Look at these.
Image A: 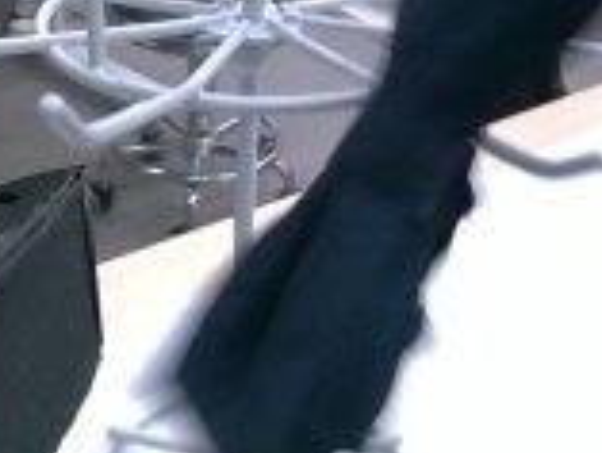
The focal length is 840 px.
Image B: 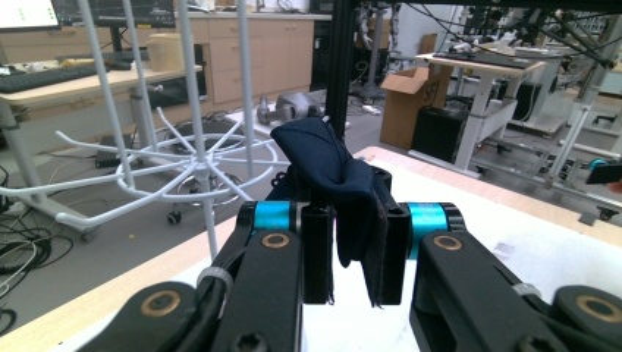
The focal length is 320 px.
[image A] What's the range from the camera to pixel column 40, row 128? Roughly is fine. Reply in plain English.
Relative to the camera, pixel column 40, row 128 sits at a depth of 6 feet.
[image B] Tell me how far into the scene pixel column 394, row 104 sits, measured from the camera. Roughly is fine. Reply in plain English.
The z-distance from the camera to pixel column 394, row 104 is 7 feet.
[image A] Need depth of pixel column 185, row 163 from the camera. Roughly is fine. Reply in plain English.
The camera sees pixel column 185, row 163 at a depth of 5 feet.
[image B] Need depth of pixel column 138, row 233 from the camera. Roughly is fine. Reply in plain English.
Looking through the camera, pixel column 138, row 233 is about 5 feet away.
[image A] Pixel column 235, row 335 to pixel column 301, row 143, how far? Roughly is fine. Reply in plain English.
The estimated distance from pixel column 301, row 143 to pixel column 235, row 335 is 5 feet.
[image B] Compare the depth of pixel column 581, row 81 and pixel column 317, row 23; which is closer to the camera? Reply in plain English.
Of pixel column 581, row 81 and pixel column 317, row 23, the lower depth value goes to pixel column 581, row 81.
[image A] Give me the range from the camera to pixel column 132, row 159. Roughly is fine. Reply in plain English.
The estimated depth of pixel column 132, row 159 from the camera is 5 feet.
